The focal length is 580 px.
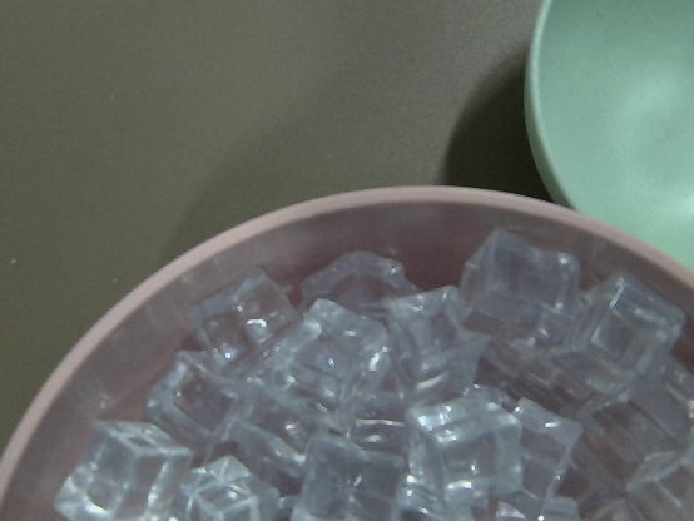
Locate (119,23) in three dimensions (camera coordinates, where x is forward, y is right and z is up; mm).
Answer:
(230, -89, 93)

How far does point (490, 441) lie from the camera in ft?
0.505

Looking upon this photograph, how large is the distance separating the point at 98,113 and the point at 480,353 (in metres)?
0.171

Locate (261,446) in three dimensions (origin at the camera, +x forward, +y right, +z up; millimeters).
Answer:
(160, -23, -51)

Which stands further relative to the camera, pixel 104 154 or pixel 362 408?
pixel 104 154

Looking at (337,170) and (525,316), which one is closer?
(525,316)

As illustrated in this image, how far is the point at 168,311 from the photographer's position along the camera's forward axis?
16.2cm

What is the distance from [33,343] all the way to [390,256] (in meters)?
0.148

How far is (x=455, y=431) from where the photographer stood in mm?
153

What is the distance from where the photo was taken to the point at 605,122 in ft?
0.706

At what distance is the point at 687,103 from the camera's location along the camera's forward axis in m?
0.216

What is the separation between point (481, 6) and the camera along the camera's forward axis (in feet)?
0.744

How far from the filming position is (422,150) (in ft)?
0.737

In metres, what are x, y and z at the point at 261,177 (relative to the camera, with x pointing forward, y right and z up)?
(0.226, -0.033, 0.032)

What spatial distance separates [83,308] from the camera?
0.225 metres

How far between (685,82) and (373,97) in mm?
119

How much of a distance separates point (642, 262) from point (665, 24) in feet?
0.386

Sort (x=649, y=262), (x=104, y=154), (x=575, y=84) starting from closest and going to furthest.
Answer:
(x=649, y=262)
(x=575, y=84)
(x=104, y=154)

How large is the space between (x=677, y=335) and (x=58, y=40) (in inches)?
9.46

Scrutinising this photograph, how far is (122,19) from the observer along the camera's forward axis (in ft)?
0.754

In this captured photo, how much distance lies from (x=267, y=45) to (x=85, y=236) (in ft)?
0.335

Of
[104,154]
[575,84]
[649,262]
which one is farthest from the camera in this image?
[104,154]

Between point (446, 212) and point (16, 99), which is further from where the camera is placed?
point (16, 99)
